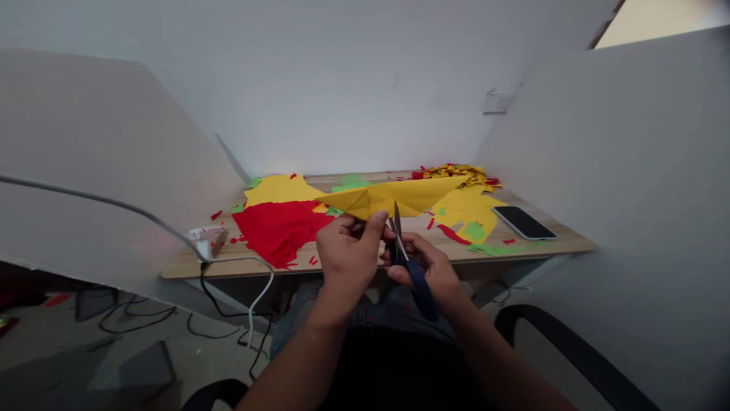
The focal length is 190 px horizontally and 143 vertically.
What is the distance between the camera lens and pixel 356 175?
0.834 meters

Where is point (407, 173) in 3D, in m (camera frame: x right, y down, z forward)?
(0.184, -0.190, 0.839)

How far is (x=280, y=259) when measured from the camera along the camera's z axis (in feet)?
1.394

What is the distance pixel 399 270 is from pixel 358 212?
0.283 feet

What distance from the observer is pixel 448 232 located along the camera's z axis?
1.681 ft

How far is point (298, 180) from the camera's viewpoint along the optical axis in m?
0.793

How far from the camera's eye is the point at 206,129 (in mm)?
678

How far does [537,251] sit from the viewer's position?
460 millimetres

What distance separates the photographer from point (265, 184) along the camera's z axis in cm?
77.7

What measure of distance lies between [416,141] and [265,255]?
33.28 inches

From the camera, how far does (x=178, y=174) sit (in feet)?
2.156

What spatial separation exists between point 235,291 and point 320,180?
27.64 inches

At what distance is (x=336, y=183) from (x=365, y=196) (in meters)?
0.600

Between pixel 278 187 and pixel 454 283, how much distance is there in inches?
28.37

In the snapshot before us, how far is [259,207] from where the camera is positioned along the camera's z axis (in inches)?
24.59

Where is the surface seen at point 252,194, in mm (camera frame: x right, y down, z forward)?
(-429, -57, 696)

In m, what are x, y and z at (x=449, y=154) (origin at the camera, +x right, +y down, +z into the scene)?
(0.386, -0.314, 0.881)
